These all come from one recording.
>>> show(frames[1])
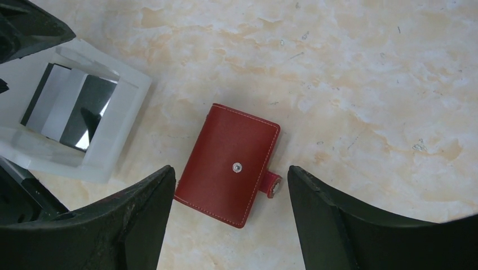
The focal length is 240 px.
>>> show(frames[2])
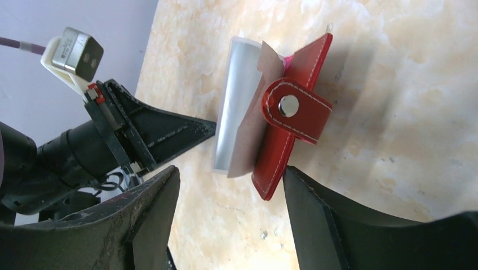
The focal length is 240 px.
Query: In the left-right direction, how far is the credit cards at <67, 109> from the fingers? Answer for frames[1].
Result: 19.4 centimetres to the left.
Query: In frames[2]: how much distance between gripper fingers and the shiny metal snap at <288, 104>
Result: 5.2 centimetres.
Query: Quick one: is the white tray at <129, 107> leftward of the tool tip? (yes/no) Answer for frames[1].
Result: Yes.
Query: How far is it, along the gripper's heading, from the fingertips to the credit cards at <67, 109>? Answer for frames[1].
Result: 12.4 centimetres.
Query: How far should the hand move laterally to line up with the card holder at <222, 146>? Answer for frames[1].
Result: 1.2 centimetres to the left.
